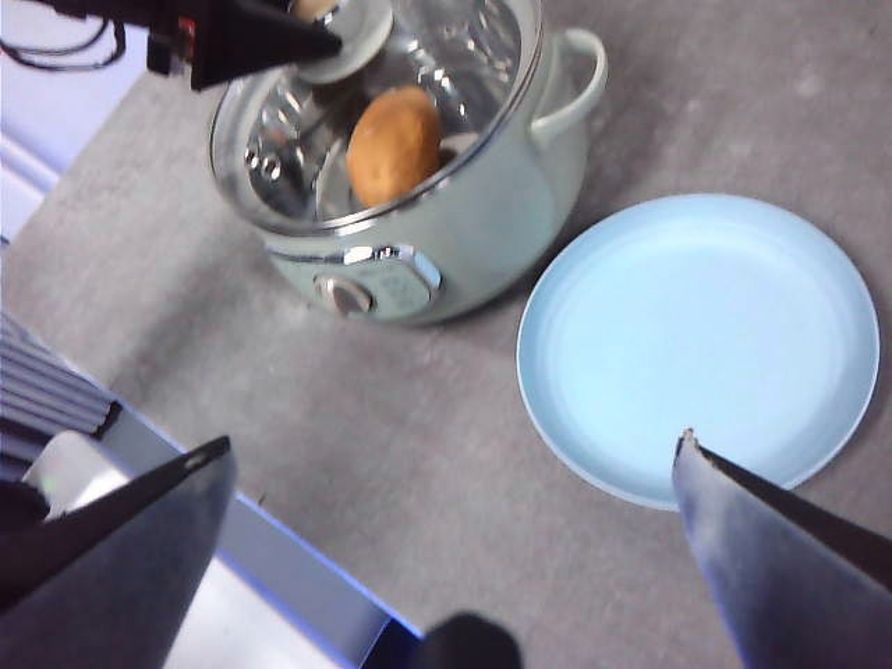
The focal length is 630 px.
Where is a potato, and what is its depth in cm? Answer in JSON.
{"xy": [393, 144], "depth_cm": 42.5}
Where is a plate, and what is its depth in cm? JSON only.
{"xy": [697, 342], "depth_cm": 38.9}
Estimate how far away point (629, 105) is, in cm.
49.3
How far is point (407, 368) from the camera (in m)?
0.465
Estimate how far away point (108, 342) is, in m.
0.605
